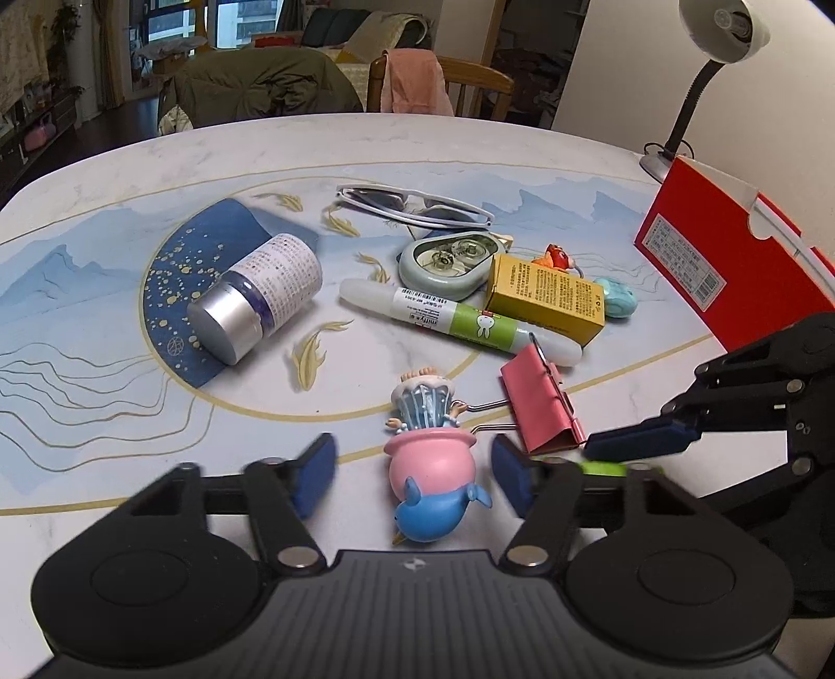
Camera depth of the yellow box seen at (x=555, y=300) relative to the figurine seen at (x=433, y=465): farther.
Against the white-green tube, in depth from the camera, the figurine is closer.
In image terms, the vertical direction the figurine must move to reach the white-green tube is up.
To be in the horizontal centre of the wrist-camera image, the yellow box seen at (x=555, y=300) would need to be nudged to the left.
